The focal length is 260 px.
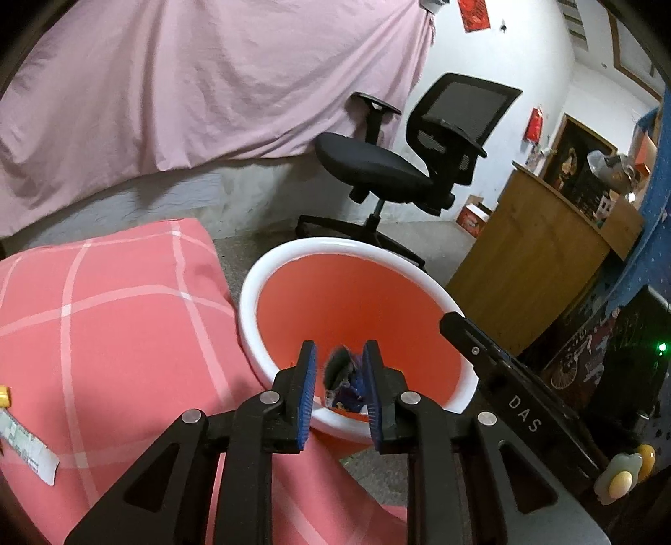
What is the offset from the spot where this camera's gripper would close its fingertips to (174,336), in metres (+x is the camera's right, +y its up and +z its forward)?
(-0.108, -0.001, 0.014)

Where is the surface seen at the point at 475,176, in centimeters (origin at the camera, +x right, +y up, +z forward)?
(116.1, 89.5, 180.5)

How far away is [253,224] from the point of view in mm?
1072

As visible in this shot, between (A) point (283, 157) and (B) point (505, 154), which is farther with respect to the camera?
(B) point (505, 154)

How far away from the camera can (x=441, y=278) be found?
1316 millimetres

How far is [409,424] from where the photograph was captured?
0.223 ft

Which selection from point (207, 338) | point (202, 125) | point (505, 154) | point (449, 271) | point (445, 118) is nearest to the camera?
point (207, 338)

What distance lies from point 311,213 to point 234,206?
38.4cm

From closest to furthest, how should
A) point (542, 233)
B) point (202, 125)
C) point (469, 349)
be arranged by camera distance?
point (469, 349) < point (542, 233) < point (202, 125)

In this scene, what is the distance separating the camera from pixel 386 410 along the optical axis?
72mm

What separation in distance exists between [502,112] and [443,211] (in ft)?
4.60

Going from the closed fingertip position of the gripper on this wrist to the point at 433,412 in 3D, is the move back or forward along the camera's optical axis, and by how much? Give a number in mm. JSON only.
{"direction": "back", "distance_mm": 64}

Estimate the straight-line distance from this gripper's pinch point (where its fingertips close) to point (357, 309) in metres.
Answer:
0.27

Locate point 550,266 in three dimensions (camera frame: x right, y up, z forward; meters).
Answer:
(0.625, 0.048, 0.559)

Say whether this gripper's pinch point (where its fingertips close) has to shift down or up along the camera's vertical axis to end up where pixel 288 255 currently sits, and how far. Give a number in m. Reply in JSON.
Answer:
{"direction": "up", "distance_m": 0.070}

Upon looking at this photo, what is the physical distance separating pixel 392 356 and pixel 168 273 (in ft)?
1.06

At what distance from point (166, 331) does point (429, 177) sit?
2.758 feet

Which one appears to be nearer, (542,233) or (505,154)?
(542,233)

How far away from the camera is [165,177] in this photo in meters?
0.69

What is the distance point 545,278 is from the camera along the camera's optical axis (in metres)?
0.58

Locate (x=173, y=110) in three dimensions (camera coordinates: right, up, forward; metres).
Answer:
(-0.494, 0.521, 0.527)

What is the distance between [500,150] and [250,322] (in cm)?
250.6

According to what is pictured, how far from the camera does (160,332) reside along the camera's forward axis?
14.1cm

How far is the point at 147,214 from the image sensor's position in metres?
0.74

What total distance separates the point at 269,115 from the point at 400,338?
32.93 inches

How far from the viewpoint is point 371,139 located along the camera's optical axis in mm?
991
